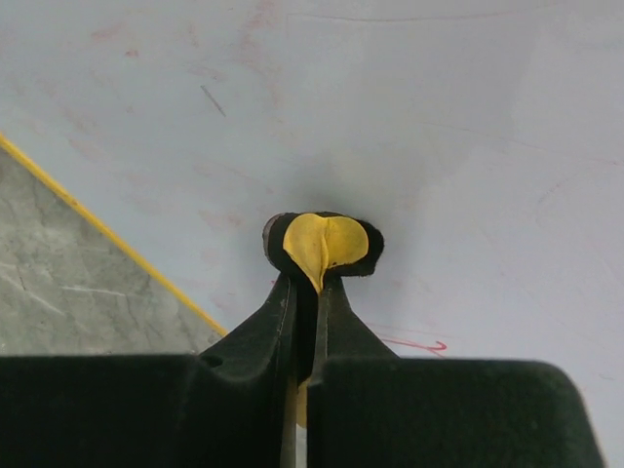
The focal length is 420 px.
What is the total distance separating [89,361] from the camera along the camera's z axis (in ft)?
0.112

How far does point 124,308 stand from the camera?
0.785 feet

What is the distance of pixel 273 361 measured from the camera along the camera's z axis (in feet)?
0.246

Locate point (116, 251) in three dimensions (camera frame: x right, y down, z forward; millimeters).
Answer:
(-105, 9, 232)

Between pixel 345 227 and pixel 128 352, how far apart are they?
0.577 feet

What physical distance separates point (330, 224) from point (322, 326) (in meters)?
0.041

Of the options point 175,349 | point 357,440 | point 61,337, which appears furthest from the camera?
point 175,349

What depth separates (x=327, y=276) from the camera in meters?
0.134

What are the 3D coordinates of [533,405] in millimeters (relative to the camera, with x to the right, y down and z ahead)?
(16, 13, 31)

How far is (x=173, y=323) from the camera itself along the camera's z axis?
0.824 ft

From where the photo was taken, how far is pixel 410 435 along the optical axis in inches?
1.16

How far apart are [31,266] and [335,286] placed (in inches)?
6.89

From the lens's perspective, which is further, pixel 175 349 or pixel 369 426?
pixel 175 349

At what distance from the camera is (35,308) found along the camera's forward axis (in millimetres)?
223

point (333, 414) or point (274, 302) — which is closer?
point (333, 414)

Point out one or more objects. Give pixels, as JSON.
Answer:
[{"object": "flat white board", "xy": [513, 146]}, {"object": "short red pen stroke", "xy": [434, 348]}]

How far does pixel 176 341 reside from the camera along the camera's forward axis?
25.4 cm
